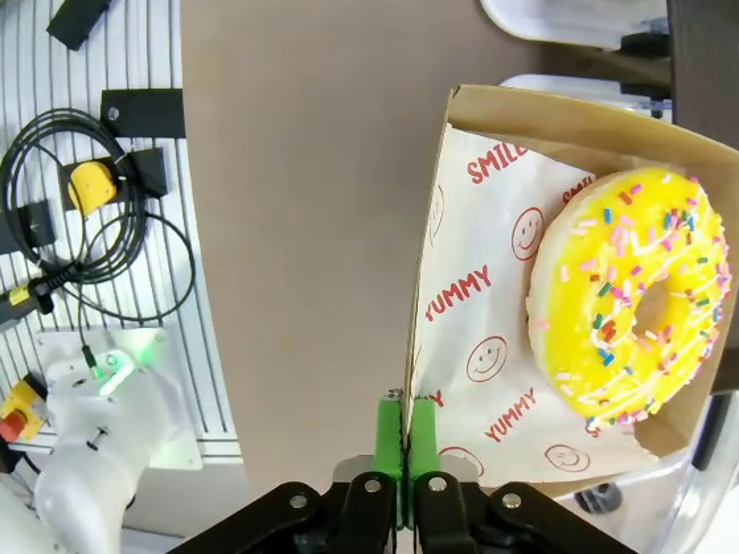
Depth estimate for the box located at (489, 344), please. ~15.7 cm
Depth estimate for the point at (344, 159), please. ~40.2 cm
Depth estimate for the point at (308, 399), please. ~47.6 cm
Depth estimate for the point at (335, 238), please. ~42.4 cm
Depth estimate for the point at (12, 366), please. ~60.8 cm
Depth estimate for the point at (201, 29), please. ~36.1 cm
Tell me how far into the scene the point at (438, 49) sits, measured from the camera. ~37.3 cm
